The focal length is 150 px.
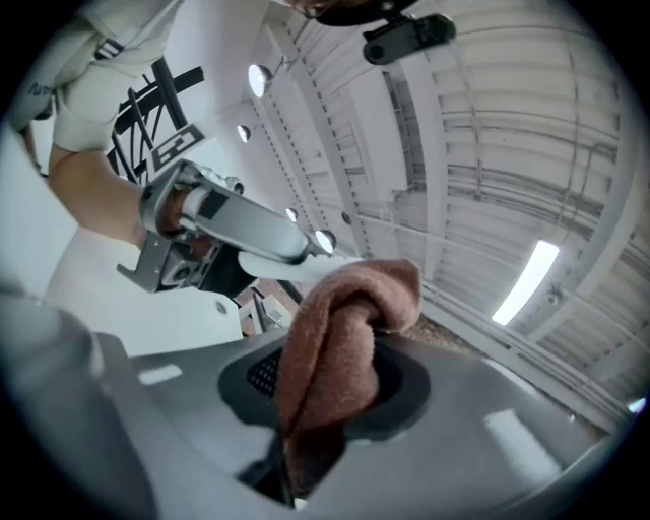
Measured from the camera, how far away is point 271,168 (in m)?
5.47

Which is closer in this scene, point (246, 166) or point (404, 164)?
point (404, 164)

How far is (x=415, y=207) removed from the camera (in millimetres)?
2063

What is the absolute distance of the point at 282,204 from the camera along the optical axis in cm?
629.3

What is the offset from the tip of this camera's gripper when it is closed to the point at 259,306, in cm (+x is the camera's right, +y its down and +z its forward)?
(-39.1, 26.2, 74.4)

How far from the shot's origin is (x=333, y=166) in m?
2.78

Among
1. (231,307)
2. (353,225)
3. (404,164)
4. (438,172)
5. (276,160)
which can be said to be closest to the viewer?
(231,307)

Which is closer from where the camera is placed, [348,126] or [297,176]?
[348,126]

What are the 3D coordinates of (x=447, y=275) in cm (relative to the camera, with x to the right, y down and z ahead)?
(209.7, 38.2, 223.4)

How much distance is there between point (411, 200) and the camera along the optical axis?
2.05 meters

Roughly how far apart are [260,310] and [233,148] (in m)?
6.18

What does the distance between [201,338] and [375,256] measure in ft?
13.26

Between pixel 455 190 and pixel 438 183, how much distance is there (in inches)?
14.36

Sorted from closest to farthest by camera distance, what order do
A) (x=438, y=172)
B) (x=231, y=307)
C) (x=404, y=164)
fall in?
(x=231, y=307) < (x=438, y=172) < (x=404, y=164)

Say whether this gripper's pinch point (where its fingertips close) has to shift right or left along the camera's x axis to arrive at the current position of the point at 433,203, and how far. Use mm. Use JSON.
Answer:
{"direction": "right", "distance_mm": 1260}

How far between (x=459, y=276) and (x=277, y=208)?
6.41 m

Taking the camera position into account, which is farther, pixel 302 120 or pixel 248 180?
pixel 248 180

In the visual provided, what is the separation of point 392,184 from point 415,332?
2377mm

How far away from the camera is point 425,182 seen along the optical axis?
5.571 ft

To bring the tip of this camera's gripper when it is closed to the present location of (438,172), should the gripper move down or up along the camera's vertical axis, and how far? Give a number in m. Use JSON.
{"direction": "up", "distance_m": 0.899}

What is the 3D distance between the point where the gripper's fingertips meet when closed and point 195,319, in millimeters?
391

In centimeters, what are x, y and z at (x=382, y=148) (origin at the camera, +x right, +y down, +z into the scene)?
(69.9, -130.1, 162.2)

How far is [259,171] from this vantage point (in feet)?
17.24

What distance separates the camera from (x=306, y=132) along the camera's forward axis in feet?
10.02

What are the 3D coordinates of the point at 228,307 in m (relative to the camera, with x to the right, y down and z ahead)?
(-0.348, 0.191, 0.476)

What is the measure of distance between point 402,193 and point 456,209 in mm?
808

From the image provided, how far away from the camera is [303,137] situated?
3.30 m
